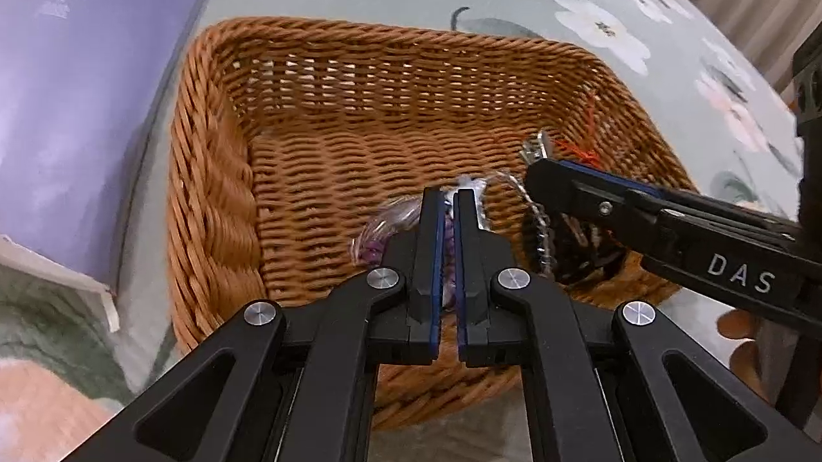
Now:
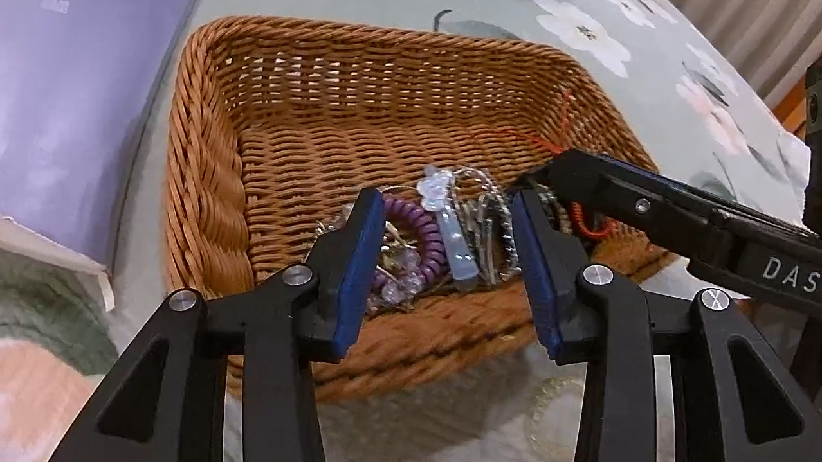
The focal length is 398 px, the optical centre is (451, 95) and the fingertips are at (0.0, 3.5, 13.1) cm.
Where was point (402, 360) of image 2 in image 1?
[430, 389]
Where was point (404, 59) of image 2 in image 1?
[424, 60]
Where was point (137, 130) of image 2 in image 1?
[142, 139]
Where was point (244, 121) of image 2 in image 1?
[254, 128]
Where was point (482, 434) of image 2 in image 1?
[506, 453]
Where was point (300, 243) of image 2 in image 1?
[316, 259]
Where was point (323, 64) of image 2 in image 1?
[337, 66]
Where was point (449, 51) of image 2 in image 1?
[470, 51]
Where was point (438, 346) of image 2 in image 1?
[469, 373]
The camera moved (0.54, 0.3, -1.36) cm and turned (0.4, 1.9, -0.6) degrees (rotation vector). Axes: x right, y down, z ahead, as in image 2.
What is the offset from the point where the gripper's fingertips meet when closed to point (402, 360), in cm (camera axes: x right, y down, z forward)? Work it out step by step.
Same point in image 1: (430, 389)
Lens distortion: too large to triangulate
Depth ≈ 11.2 cm
Right of the camera ≈ -1.6 cm
Down from the camera ≈ 9.0 cm
Offset = (right, down, depth) - fingertips = (-1.6, 9.0, 11.2) - (0.0, 3.5, 13.1) = (-1.6, 5.5, -1.9) cm
Between the fingers? no
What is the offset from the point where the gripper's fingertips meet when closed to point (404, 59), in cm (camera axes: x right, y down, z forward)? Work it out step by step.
Same point in image 1: (424, 60)
Lens distortion: small
With the camera's turn undone = (424, 60) rotated by (-0.4, -1.9, 0.6) degrees = (411, 62)
Parallax in x = 411 - 404 = 7 px, too small to triangulate
Depth ≈ 25.4 cm
Right of the camera = (x - centre x) · depth / focal length = (404 - 451) · 25.4 / 398 = -3.0 cm
Down from the camera = (y - centre y) · depth / focal length = (59 - 95) · 25.4 / 398 = -2.3 cm
Offset = (right, down, depth) - fingertips = (-3.0, -2.3, 25.4) - (0.0, 3.5, 13.1) = (-3.0, -5.8, 12.3) cm
Between the fingers? no
